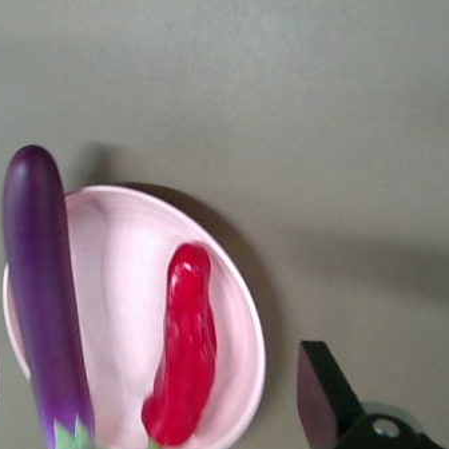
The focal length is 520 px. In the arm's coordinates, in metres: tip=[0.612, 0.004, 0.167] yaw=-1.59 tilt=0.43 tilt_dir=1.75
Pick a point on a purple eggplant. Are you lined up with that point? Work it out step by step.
Purple eggplant: at (44, 304)
Where the gripper would land: (274, 233)
Error right in the picture ≈ -0.127 m
Error up in the picture ≈ -0.040 m
Picture right, in the arm's axes = (cos(yaw), sin(yaw)) = (cos(-1.59), sin(-1.59)) = (-0.019, -1.000)
Picture up, in the arm's axes = (-sin(yaw), cos(yaw)) = (1.000, -0.019)
Move = error right × picture right + error up × picture up = -0.127 × (-0.019, -1.000) + (-0.040) × (1.000, -0.019) = (-0.038, 0.128) m
Goal = tip + move = (0.612, 0.004) + (-0.038, 0.128) = (0.574, 0.132) m
Distance to move = √((-0.038)² + 0.128²) = 0.134 m
Lined up (within 0.02 m)? 0.134 ≥ 0.02, so no
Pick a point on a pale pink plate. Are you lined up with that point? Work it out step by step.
Pale pink plate: at (115, 290)
Where the gripper would land: (274, 233)
Error right in the picture ≈ -0.112 m
Error up in the picture ≈ -0.051 m
Picture right, in the arm's axes = (cos(yaw), sin(yaw)) = (cos(-1.59), sin(-1.59)) = (-0.019, -1.000)
Picture up, in the arm's axes = (-sin(yaw), cos(yaw)) = (1.000, -0.019)
Move = error right × picture right + error up × picture up = -0.112 × (-0.019, -1.000) + (-0.051) × (1.000, -0.019) = (-0.049, 0.113) m
Goal = tip + move = (0.612, 0.004) + (-0.049, 0.113) = (0.563, 0.117) m
Distance to move = √((-0.049)² + 0.113²) = 0.123 m
Lined up (within 0.02 m)? 0.123 ≥ 0.02, so no
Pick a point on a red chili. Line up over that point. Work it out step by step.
Red chili: at (187, 345)
Where the gripper would land: (274, 233)
Error right in the picture ≈ -0.045 m
Error up in the picture ≈ -0.066 m
Picture right, in the arm's axes = (cos(yaw), sin(yaw)) = (cos(-1.59), sin(-1.59)) = (-0.019, -1.000)
Picture up, in the arm's axes = (-sin(yaw), cos(yaw)) = (1.000, -0.019)
Move = error right × picture right + error up × picture up = -0.045 × (-0.019, -1.000) + (-0.066) × (1.000, -0.019) = (-0.065, 0.046) m
Goal = tip + move = (0.612, 0.004) + (-0.065, 0.046) = (0.547, 0.050) m
Distance to move = √((-0.065)² + 0.046²) = 0.080 m
Lined up to begin with (within 0.02 m)? 0.080 ≥ 0.02, so no
